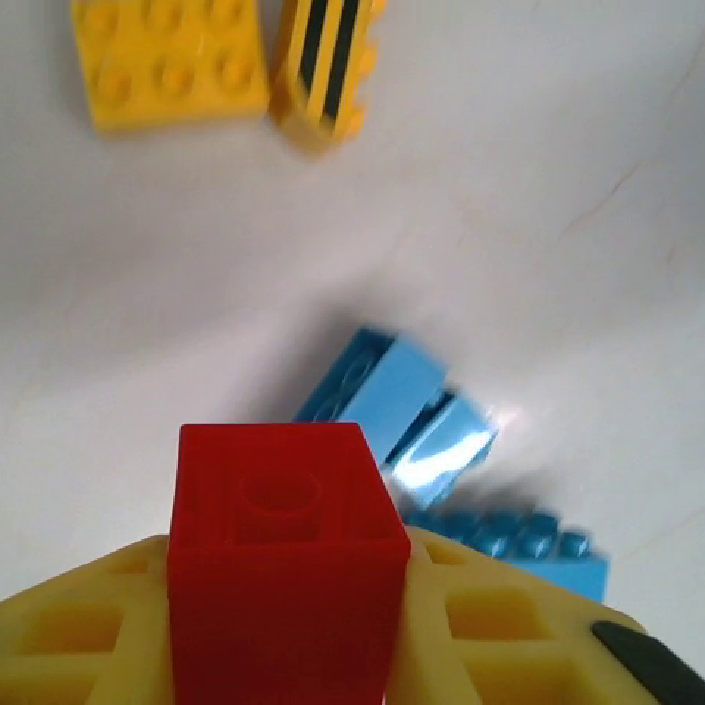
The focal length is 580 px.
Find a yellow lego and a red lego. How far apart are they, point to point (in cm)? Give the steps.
Yellow lego: pixel (162, 62), depth ≈ 14.9 cm
Red lego: pixel (290, 551), depth ≈ 7.5 cm
Gap in the image plane ≈ 10.6 cm
Depth gap = 14.9 − 7.5 = 7.4 cm
Total distance = √(gap in the image plane² + depth gap²) = √(10.6² + 7.4²) = 12.9 cm
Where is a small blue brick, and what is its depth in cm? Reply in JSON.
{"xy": [384, 381], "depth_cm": 16.2}
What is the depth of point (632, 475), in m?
0.220
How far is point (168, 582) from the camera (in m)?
0.071
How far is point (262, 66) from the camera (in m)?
0.154
